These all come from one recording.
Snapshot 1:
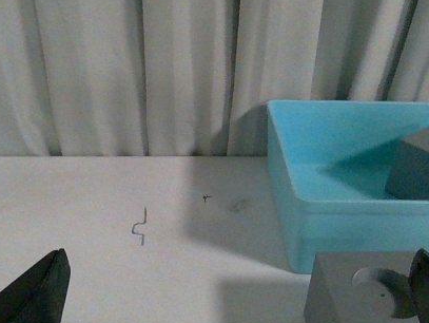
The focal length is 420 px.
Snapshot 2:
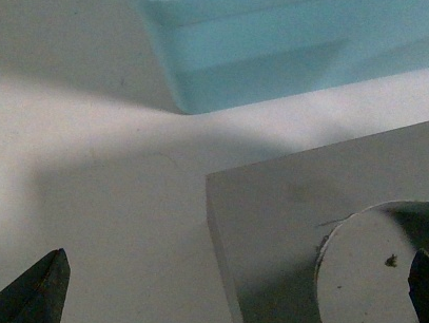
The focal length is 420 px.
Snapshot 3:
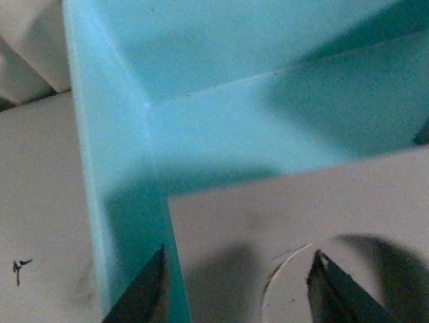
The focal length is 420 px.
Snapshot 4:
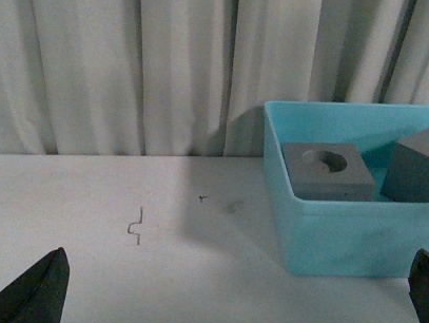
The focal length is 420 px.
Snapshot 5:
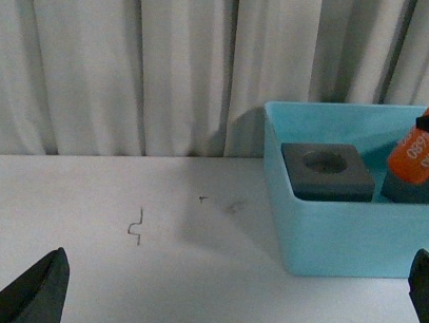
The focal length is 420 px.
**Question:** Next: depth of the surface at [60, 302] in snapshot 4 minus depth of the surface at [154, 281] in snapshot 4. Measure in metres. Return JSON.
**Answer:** {"answer_m": -0.341}

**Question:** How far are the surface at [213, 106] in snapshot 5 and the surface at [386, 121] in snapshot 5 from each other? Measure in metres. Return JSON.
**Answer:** {"answer_m": 0.246}

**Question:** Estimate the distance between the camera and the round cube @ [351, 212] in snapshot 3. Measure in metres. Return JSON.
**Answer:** {"answer_m": 0.136}

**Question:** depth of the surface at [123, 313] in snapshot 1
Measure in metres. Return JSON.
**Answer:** {"answer_m": 0.399}

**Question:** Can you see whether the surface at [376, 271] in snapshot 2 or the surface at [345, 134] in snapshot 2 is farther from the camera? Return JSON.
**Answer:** {"answer": "surface at [345, 134] in snapshot 2"}

